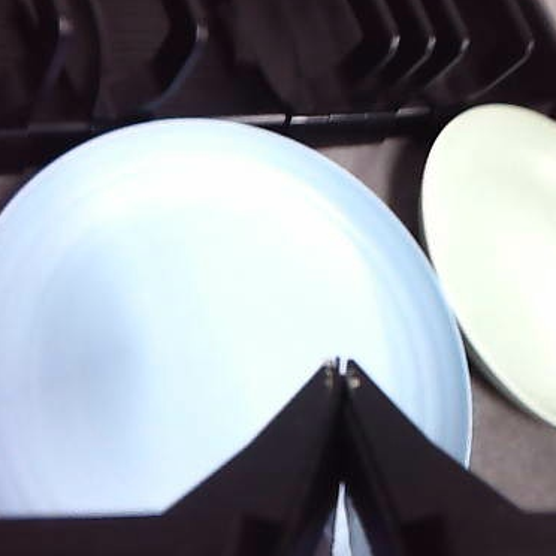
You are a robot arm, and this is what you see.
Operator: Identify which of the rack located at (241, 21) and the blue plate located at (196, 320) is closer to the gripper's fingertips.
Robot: the blue plate
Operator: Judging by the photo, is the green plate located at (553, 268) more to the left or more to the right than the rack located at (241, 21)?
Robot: right
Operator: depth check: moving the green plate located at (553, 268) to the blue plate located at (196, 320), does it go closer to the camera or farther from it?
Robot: closer
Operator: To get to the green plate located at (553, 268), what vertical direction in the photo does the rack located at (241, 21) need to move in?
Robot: down
